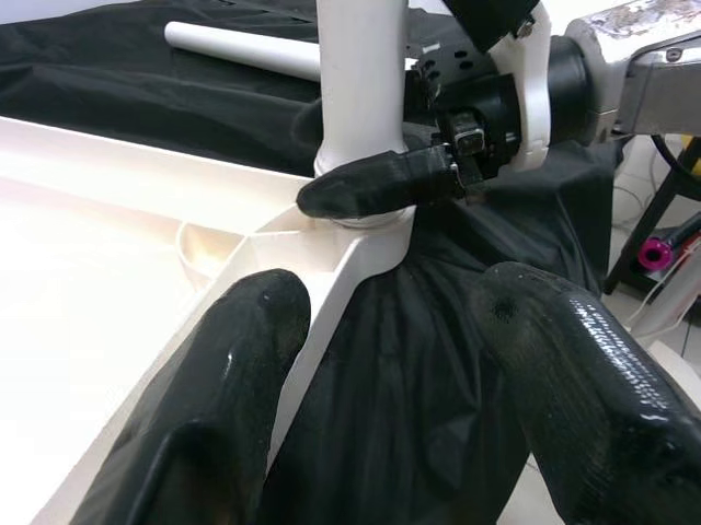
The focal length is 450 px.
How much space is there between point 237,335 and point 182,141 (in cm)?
27.4

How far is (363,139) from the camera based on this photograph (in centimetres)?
19.4

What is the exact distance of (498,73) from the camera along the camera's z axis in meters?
0.18

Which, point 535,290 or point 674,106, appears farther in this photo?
point 674,106

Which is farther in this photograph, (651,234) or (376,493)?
(651,234)

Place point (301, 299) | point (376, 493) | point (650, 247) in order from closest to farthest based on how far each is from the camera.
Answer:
point (301, 299) < point (376, 493) < point (650, 247)

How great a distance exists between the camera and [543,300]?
0.245 feet

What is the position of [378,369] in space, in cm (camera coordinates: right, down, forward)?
(1.0, 4.7, 19.4)

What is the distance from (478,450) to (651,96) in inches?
6.22

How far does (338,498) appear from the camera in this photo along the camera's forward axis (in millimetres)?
158

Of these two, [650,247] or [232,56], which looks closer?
[232,56]

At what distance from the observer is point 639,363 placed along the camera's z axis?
61 millimetres

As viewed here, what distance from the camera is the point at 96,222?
0.23 meters

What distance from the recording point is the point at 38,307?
203 millimetres

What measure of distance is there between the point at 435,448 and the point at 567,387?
4.72 inches

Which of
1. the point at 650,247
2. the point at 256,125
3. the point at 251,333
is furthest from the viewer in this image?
the point at 650,247

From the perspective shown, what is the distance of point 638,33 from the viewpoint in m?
0.17

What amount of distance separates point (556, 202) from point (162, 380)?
0.853 feet

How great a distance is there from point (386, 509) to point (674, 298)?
0.85 m

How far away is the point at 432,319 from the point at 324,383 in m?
0.06

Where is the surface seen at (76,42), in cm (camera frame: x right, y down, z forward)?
(-25.7, -20.1, 40.4)

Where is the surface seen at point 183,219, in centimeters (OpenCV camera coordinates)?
(-8.6, -2.1, 22.2)

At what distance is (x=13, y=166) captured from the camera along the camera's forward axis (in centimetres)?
25.1
